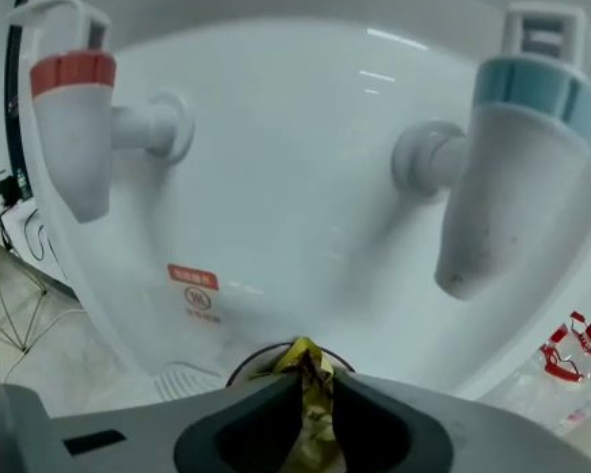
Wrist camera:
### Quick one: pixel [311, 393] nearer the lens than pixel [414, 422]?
no

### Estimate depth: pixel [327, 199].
8.5 centimetres.

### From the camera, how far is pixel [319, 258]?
Depth: 9.3 centimetres.

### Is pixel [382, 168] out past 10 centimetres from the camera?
no

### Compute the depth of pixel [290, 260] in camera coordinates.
Maybe 9.6 centimetres.

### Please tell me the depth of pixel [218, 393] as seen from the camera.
6.7 centimetres from the camera.

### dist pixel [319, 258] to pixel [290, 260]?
I get 1.4 centimetres.

